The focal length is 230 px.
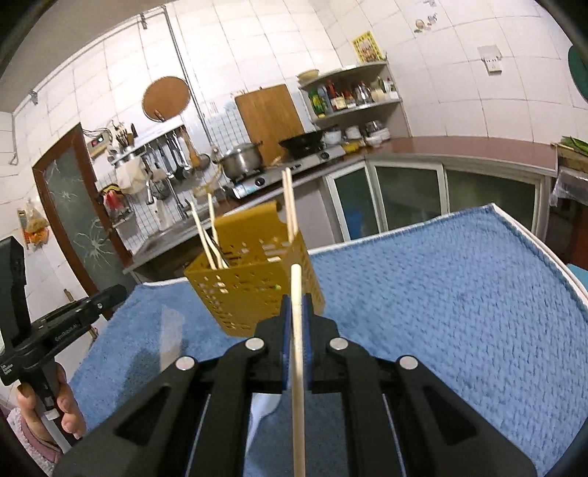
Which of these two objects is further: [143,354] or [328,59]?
[328,59]

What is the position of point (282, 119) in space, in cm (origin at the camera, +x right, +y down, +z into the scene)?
(-9.7, -92.5, 154.6)

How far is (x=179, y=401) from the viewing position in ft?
0.16

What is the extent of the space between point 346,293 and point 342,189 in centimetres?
104.7

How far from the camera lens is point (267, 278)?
23.9cm

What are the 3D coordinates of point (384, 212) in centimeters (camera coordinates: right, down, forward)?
(58.3, -18.6, 138.5)

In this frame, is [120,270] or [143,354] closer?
[143,354]

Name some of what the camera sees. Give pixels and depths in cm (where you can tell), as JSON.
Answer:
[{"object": "wooden chopstick", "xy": [296, 352]}, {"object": "blue towel", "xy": [460, 323], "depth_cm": 20.3}]

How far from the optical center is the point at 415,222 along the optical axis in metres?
1.20

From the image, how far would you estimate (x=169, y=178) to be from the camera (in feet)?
4.17

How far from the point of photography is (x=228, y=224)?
308 mm

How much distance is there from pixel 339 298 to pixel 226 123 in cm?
154.5

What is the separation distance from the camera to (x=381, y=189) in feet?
4.31

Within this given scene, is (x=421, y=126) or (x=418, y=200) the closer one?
(x=418, y=200)

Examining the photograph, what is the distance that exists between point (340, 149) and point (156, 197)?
4.126ft

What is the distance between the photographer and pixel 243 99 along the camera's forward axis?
1398 mm

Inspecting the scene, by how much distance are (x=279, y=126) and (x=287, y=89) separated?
1.136 ft

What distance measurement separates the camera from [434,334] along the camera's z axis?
0.691 ft
